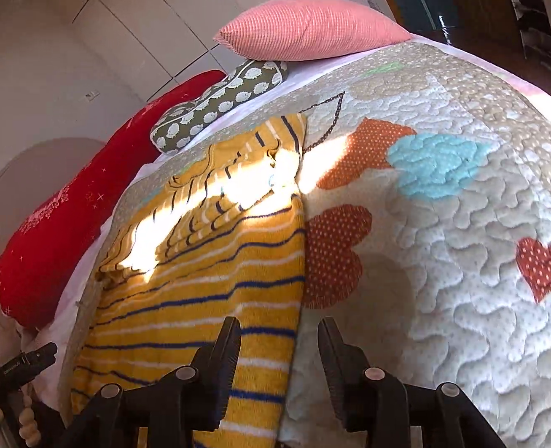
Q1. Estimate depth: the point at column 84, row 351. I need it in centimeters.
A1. I'd estimate 29 cm.

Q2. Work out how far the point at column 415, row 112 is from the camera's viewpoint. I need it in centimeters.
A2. 24 cm or so.

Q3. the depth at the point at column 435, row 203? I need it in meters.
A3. About 0.16 m.

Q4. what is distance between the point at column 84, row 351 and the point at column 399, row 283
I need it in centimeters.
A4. Around 44 cm, point to point.

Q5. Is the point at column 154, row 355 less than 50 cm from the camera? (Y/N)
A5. Y

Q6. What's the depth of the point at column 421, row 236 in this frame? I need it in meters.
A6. 0.16 m.

